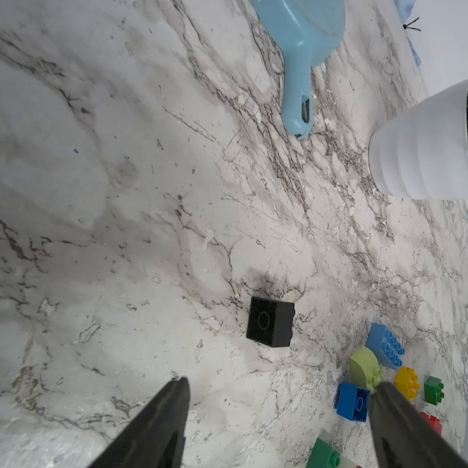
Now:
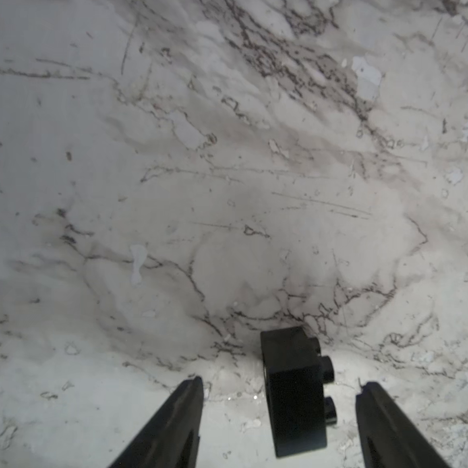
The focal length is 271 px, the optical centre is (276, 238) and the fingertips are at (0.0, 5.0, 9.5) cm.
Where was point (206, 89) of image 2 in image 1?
[256, 171]
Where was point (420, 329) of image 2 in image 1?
[310, 314]
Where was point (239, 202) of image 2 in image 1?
[257, 227]
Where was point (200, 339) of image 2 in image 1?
[224, 292]
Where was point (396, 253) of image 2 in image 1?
[307, 274]
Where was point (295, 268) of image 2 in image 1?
[272, 267]
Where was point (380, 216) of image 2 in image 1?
[304, 255]
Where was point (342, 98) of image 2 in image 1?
[300, 199]
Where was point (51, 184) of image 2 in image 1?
[180, 181]
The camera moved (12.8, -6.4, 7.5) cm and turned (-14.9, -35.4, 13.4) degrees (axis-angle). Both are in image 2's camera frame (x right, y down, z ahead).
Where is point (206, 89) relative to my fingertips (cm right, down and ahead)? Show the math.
In image 1: (256, 171)
Lens distortion: small
Without the rotation = (256, 171) rotated by (14.9, 35.4, -13.4) degrees = (416, 55)
Shift in x = 416 - 206 = 210 px
Pixels from centre = 416 - 276 = 140 px
Depth = (focal length * move right - pixels from centre * move ahead) / shift = (271 * 12.8 - 140 * 7.5) / 210 = (3468.8 - 1050) / 210 = 2418.8 / 210 = 11.5 cm
Right of the camera: about -3.0 cm
Down from the camera: about -5.9 cm
From the fingertips = (right, down, depth) - fingertips = (-3.0, -5.9, 11.5) - (0.0, 5.0, 9.5) = (-3.0, -10.9, 2.0) cm
Would closing now pinch that exact spot? no
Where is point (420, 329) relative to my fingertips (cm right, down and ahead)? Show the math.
In image 1: (310, 314)
Lens distortion: small
Without the rotation = (310, 314) rotated by (14.9, 35.4, -13.4) degrees = (533, 216)
Shift in x = 533 - 420 = 113 px
Pixels from centre = 533 - 276 = 257 px
Depth = (focal length * move right - pixels from centre * move ahead) / shift = (271 * 12.8 - 257 * 7.5) / 113 = (3468.8 - 1927.5) / 113 = 1541.3 / 113 = 13.6 cm
Right of the camera: about 7.2 cm
Down from the camera: about 4.3 cm
From the fingertips = (right, down, depth) - fingertips = (7.2, 4.3, 13.6) - (0.0, 5.0, 9.5) = (7.2, -0.7, 4.1) cm
Would closing now pinch that exact spot? no
